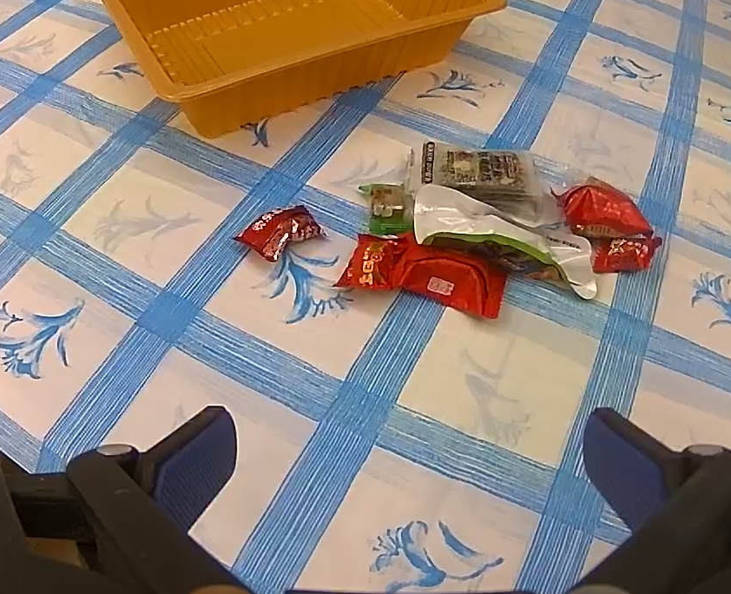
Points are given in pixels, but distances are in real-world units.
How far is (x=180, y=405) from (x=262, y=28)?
1.140ft

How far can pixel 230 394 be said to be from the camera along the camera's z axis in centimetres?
32.3

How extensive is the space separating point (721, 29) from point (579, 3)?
173 millimetres

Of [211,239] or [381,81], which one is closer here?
[211,239]

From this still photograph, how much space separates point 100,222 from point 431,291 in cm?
21.1

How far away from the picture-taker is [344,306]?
1.181 ft

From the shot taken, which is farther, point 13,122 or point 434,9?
point 434,9

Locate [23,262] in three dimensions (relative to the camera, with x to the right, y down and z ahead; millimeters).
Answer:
(-213, -19, 362)

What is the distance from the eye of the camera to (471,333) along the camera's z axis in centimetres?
35.3

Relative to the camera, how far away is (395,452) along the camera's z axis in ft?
1.015

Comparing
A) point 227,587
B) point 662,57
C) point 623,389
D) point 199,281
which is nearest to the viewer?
point 227,587

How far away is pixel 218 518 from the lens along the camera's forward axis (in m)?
0.285

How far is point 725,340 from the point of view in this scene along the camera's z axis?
1.159 ft

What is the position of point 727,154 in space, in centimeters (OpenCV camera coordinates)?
(29.5, -11.5, 46.2)

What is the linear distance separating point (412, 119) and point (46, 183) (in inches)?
10.47

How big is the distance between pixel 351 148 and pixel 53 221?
20.7 cm

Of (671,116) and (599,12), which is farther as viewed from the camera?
(599,12)

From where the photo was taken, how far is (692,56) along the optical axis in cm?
54.3

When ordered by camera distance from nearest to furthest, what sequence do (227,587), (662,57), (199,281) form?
1. (227,587)
2. (199,281)
3. (662,57)

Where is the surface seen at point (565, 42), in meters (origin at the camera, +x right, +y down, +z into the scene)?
(0.179, -0.229, 0.533)

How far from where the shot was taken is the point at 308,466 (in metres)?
0.303

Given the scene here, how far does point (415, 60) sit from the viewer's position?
1.574ft

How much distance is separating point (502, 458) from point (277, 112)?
287 mm
